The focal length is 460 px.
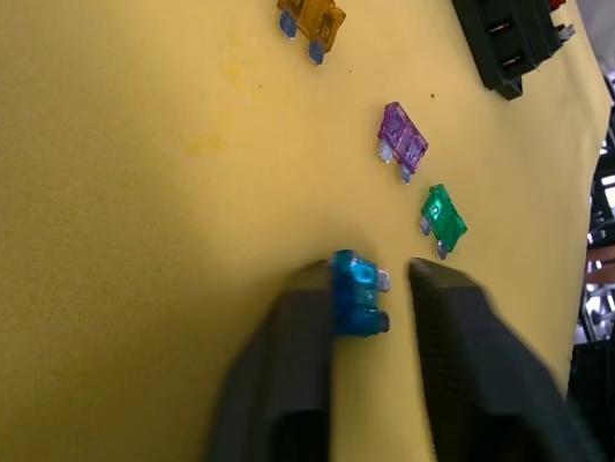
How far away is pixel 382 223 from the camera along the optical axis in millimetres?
120

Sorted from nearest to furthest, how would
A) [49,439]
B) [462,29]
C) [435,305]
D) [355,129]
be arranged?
[49,439]
[435,305]
[355,129]
[462,29]

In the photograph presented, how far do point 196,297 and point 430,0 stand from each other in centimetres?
16.2

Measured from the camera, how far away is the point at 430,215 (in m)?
0.137

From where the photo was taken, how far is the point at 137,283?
7.1 cm

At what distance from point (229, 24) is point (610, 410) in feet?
0.973

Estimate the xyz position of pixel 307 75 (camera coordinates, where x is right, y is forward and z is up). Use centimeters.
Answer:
(0.0, 11.1, 3.8)

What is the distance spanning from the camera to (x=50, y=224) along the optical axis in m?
0.064

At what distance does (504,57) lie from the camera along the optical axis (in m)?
0.199

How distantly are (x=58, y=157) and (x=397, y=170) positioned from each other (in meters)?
0.091

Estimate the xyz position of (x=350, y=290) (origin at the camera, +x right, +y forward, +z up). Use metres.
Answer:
(0.009, 0.095, -0.013)

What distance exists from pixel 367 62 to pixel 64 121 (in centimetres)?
9.0

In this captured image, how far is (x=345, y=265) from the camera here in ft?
0.319

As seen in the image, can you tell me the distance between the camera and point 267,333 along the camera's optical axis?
0.073 m

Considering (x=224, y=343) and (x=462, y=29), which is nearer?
(x=224, y=343)

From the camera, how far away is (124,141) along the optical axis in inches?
2.92

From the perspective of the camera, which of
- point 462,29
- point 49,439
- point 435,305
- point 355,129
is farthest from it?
point 462,29

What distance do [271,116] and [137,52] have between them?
0.030 metres

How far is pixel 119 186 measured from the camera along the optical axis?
72mm

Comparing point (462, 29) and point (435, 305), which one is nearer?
point (435, 305)

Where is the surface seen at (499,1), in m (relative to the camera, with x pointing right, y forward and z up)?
(0.083, 0.190, 0.099)

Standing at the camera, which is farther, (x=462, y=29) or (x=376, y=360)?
(x=462, y=29)

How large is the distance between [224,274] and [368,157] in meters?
0.058
